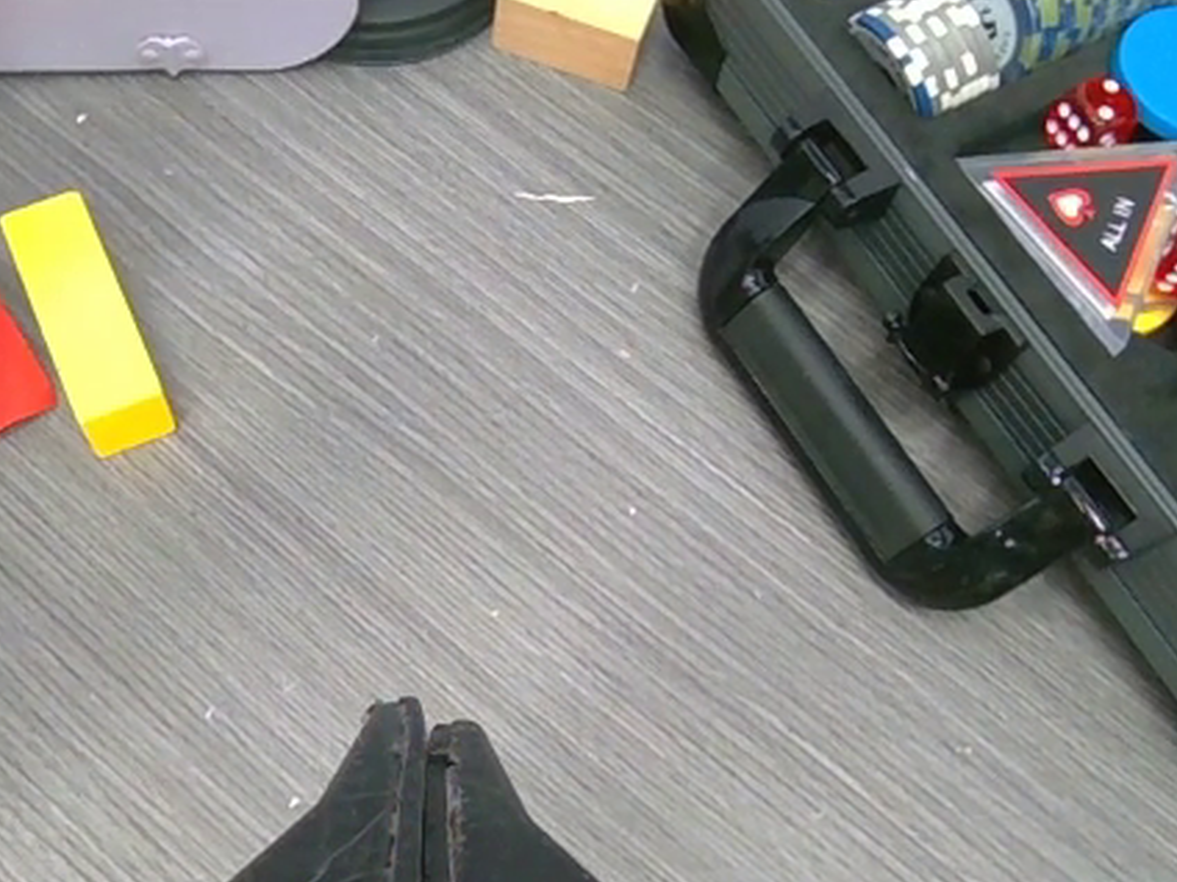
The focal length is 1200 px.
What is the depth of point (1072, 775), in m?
0.341
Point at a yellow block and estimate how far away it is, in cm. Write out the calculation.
Pixel: (79, 306)
Edges: (38, 204), (134, 444)
Apparent size = √((134 − 38)² + (444 − 204)²) = 258 px
True size ≈ 7.8 cm
Depth = focal length × true size ÷ apparent size = 1200 × 7.8 ÷ 258 = 36.3 cm
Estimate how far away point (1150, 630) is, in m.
0.328
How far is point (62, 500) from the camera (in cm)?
35.3
